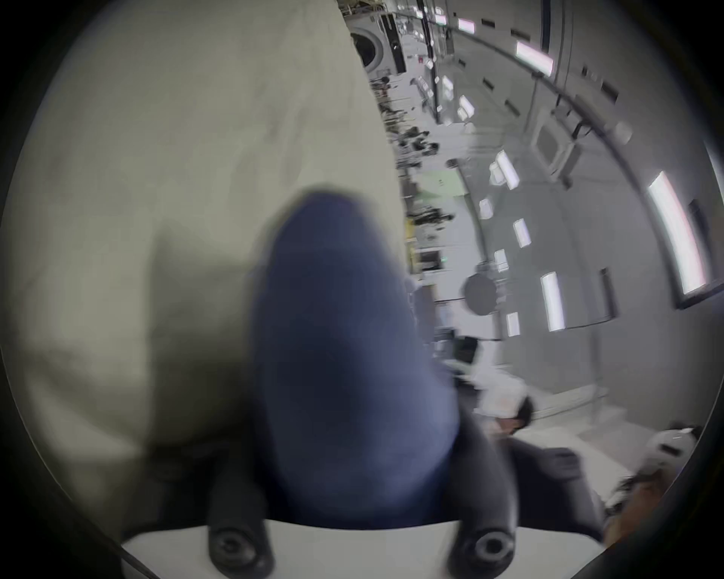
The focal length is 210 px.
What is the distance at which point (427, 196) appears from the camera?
5.045 m

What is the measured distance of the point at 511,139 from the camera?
16.207ft

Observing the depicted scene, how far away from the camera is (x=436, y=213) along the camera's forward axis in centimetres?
432.2

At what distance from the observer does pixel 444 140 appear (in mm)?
5577

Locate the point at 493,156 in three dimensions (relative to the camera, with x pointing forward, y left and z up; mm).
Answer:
(5827, -4740, 4874)

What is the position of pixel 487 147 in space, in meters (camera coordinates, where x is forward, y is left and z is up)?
(5.505, -4.331, 4.971)

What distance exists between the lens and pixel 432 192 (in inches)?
198.54

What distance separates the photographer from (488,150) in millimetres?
5635

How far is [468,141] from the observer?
5.449 meters

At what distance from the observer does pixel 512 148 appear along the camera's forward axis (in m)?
5.255

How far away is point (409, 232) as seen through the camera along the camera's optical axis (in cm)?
99.7

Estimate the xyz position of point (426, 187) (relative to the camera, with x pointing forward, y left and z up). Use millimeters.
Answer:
(5110, -1699, 2718)
